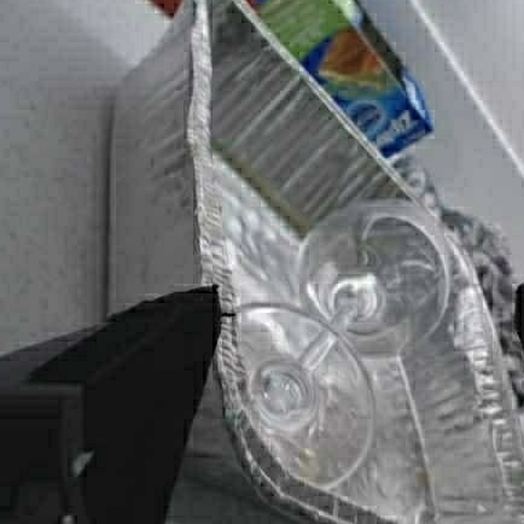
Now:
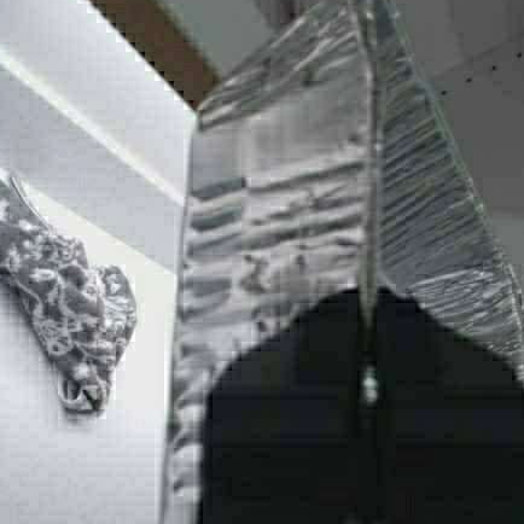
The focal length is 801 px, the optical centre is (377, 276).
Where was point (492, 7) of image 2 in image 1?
out of view
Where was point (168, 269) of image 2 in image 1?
out of view
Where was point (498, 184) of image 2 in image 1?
out of view
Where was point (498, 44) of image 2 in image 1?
out of view
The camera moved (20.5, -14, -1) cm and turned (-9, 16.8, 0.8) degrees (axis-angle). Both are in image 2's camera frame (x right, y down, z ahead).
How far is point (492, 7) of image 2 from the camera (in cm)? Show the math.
Same point in image 1: out of view, so can't triangulate
Depth by eye: about 84.8 cm
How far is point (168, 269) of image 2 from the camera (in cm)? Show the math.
Same point in image 1: out of view, so can't triangulate
Depth by eye: about 108.6 cm
